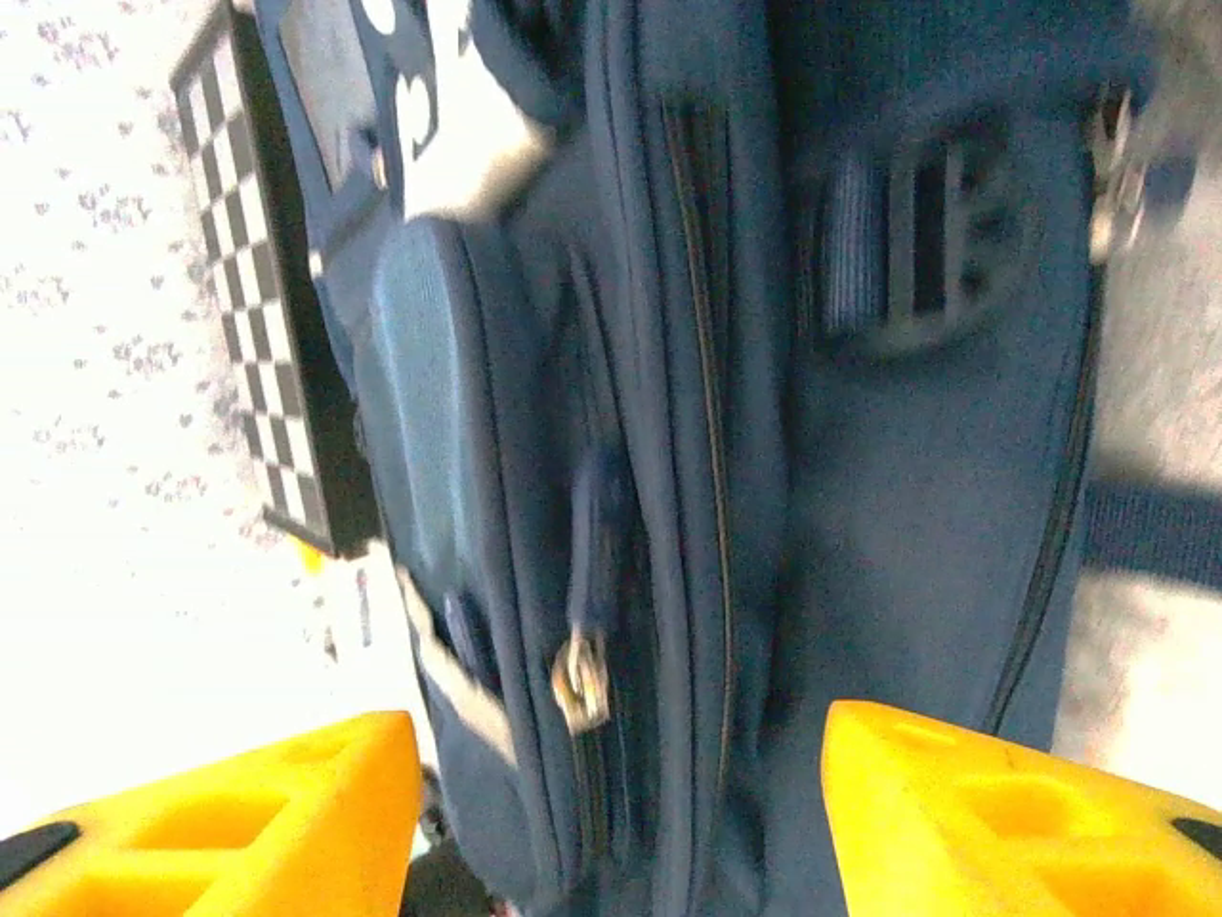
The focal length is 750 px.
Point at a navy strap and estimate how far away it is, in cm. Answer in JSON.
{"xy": [1152, 530], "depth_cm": 16.9}
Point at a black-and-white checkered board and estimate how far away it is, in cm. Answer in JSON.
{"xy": [210, 109], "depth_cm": 51.1}
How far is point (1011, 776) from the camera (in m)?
0.071
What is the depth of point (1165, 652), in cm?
17.3
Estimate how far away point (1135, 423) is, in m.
0.169
